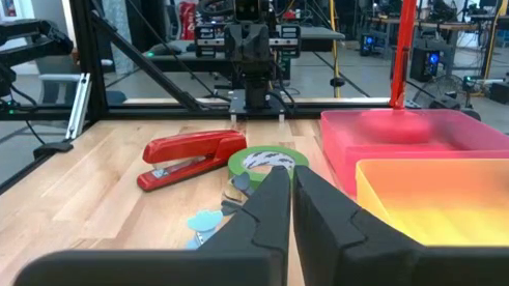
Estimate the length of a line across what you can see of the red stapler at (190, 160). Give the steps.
Real size ≈ 6.3 cm
Edges: (183, 135), (195, 175)
Apparent size = √((195 − 183)² + (175 − 135)²) = 42 px
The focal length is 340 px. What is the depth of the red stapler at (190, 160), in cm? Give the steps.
Depth = focal length × real size / apparent size = 340 × 6.3 / 42 = 51.0 cm
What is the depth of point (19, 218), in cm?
40.9
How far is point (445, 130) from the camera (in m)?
0.619
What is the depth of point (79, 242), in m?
0.366
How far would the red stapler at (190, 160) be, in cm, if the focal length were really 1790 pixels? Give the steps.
Depth = focal length × real size / apparent size = 1790 × 6.3 / 42 = 268.5 cm
